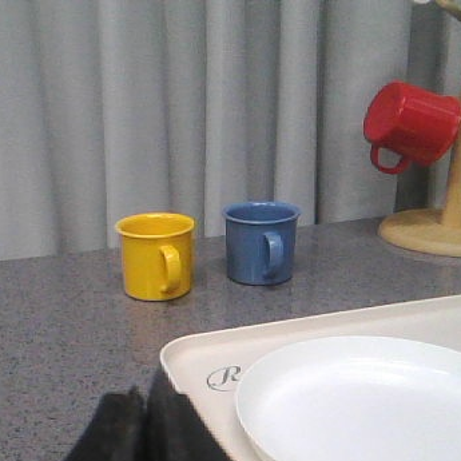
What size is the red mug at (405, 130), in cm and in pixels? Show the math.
True size ≈ 9.8 cm
Endpoints: (365, 118), (450, 143)
Size in the image = sqrt((450 - 365)^2 + (143 - 118)^2) = 89 px
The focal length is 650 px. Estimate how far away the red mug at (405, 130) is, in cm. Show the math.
Distance = focal length * true size / size in the image = 650 * 9.8 / 89 = 71.6 cm
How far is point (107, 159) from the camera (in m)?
0.774
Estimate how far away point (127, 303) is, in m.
0.636
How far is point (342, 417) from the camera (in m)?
0.430
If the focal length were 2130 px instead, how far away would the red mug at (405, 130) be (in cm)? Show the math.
Distance = focal length * true size / size in the image = 2130 * 9.8 / 89 = 234.5 cm
